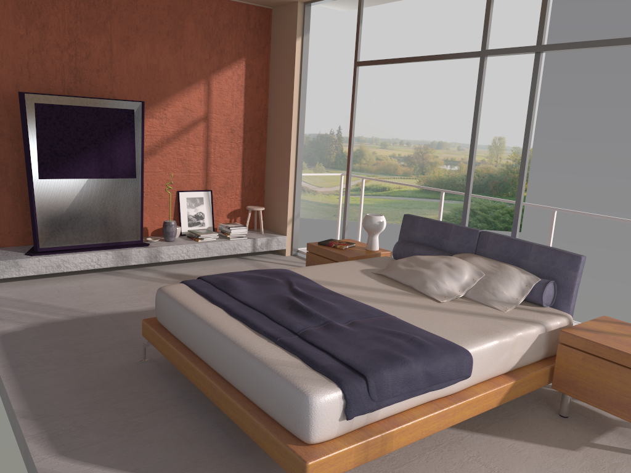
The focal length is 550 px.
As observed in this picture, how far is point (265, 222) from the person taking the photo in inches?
296

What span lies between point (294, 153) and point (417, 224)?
8.48 ft

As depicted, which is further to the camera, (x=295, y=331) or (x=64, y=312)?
(x=64, y=312)

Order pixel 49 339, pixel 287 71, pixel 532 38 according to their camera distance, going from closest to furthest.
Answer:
pixel 49 339, pixel 287 71, pixel 532 38

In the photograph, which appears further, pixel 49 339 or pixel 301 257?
pixel 301 257

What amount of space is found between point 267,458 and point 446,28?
2261 centimetres

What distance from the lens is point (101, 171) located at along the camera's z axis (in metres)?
5.72

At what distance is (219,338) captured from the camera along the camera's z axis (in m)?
2.98

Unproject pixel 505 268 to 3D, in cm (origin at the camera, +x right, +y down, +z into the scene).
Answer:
(136, 23, 391)

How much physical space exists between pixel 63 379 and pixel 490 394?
265 centimetres

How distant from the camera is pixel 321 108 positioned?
23.3 metres

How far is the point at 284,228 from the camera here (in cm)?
716

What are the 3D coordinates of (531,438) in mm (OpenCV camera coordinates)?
(1252, 1170, 3168)

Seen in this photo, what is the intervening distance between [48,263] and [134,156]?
4.63 feet

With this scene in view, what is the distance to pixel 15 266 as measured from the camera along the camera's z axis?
17.3 ft

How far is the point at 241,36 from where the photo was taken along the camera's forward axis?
6839 mm

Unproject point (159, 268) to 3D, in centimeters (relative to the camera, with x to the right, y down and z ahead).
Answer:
(-178, 36, 626)

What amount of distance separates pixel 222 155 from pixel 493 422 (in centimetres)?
484

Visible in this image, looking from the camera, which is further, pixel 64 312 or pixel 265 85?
pixel 265 85

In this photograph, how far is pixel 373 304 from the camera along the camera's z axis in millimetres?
3602

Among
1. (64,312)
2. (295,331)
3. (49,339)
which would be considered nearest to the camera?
(295,331)

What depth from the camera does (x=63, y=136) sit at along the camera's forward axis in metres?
5.46

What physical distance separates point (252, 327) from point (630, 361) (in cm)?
210
